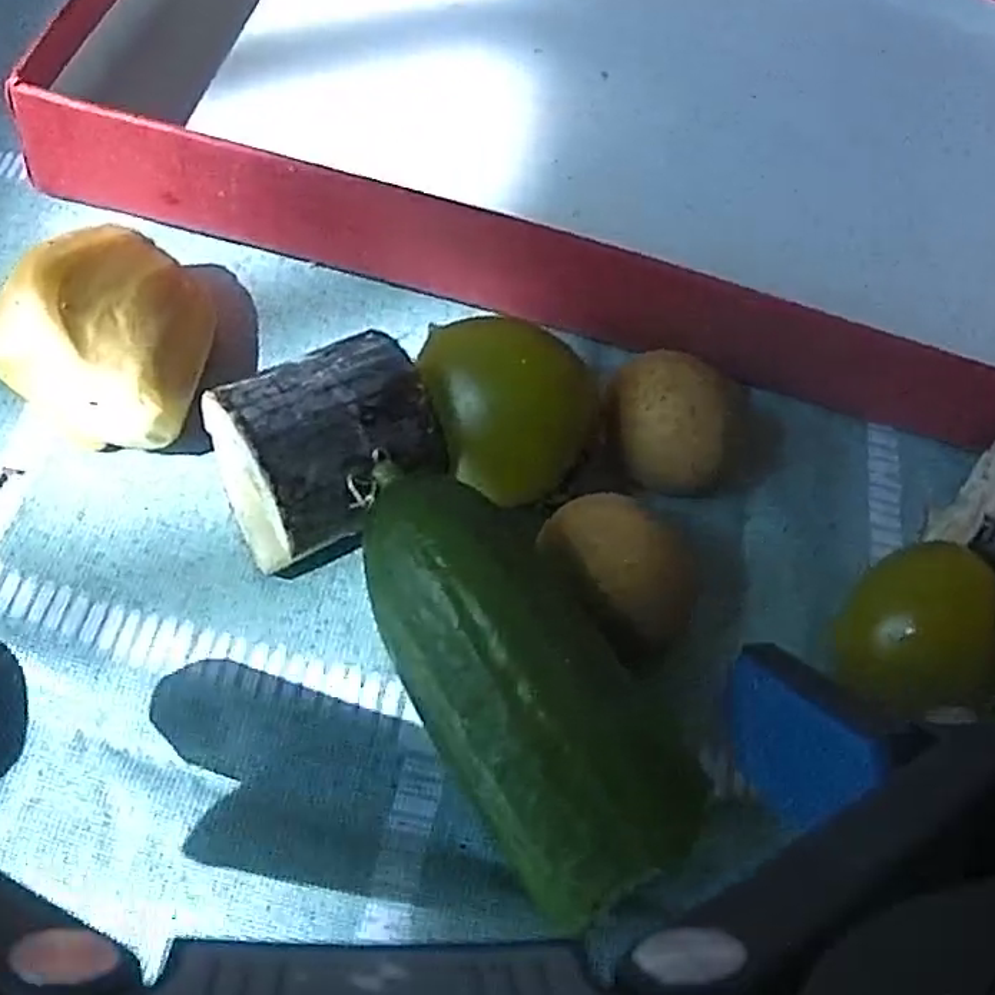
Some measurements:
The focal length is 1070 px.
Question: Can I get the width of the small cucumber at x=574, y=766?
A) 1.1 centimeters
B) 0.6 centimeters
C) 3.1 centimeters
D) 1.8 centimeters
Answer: C)

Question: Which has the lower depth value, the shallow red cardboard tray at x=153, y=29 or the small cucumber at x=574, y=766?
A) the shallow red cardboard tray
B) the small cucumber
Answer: B)

